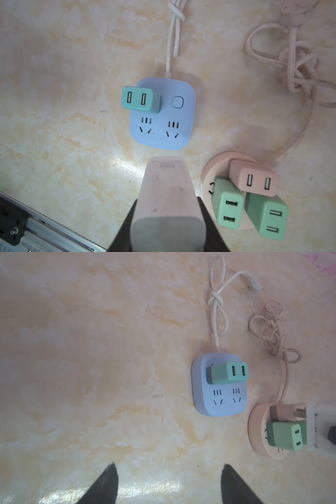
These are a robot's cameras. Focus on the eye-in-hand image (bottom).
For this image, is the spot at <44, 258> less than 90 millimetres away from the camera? No
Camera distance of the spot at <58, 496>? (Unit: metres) 0.188 metres
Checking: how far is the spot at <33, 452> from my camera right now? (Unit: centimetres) 18.4 centimetres
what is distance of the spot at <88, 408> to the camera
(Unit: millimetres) 212 millimetres
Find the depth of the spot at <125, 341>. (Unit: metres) 0.242 metres
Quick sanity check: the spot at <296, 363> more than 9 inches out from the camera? Yes
